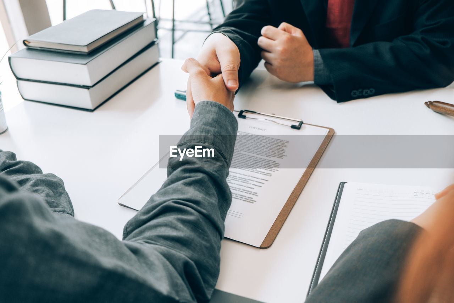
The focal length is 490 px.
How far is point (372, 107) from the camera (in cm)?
94.4
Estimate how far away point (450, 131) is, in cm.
84.4
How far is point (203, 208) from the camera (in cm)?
61.0
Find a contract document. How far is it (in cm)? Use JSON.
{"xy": [252, 175], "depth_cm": 76.1}
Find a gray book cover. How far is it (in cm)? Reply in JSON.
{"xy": [77, 56], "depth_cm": 93.5}
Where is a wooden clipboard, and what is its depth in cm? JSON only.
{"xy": [296, 191], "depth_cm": 72.9}
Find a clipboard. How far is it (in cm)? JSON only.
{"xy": [293, 193], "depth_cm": 72.6}
